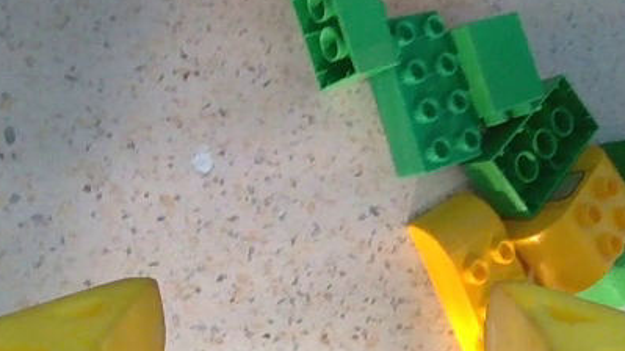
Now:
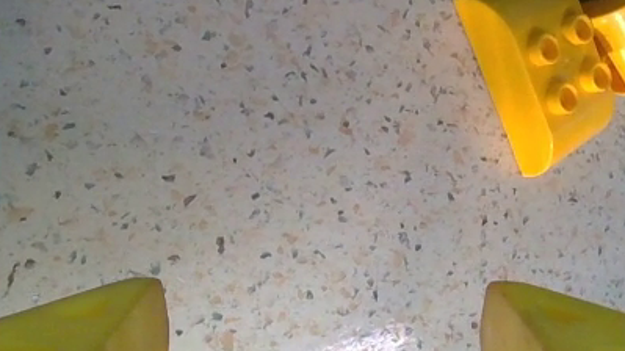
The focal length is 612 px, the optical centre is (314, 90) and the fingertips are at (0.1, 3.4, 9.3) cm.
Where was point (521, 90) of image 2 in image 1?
[460, 301]
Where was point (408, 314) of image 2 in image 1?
out of view
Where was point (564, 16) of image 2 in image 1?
[492, 240]
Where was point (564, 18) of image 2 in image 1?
[492, 242]
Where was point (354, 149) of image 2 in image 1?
out of view
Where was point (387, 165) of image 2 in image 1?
out of view
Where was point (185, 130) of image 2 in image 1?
out of view
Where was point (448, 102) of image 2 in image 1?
[405, 309]
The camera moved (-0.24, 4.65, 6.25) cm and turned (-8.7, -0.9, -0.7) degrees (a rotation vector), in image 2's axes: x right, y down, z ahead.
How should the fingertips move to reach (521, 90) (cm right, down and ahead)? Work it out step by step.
Same point in image 1: (460, 301)
Lens distortion: small
Without the rotation = (460, 301) rotated by (8.7, 0.9, 0.7) degrees = (462, 204)
Disparity in y = 204 - 90 = 114 px
Pixels from centre = 204 - 90 = 114 px
Depth = (focal length × move down - pixels from centre × move ahead) / disparity = (612 × 4.65 - 114 × 6.25) / 114 = (2845.8 - 712.5) / 114 = 2133.3 / 114 = 18.7 cm
Right of the camera = (x - centre x) × depth / focal length = (521 - 314) × 18.7 / 612 = 6.3 cm
Down from the camera = (y - centre y) × depth / focal length = (90 - 90) × 18.7 / 612 = 0.0 cm
Offset = (right, down, depth) - fingertips = (6.3, 0.0, 18.7) - (0.1, 3.4, 9.3) = (6.2, -3.4, 9.4) cm
Would the fingertips close on that exact spot? no
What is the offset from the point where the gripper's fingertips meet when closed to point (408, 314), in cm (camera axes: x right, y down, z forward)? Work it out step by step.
Same point in image 1: out of view, so can't triangulate
Depth by eye ≈ 17.8 cm
Right of the camera = (x - centre x) × depth / focal length = (408 - 314) × 17.8 / 612 = 2.7 cm
Down from the camera = (y - centre y) × depth / focal length = (314 - 90) × 17.8 / 612 = 6.5 cm
Offset = (right, down, depth) - fingertips = (2.7, 6.5, 17.8) - (0.1, 3.4, 9.3) = (2.6, 3.1, 8.5) cm
Would the fingertips close on that exact spot? no
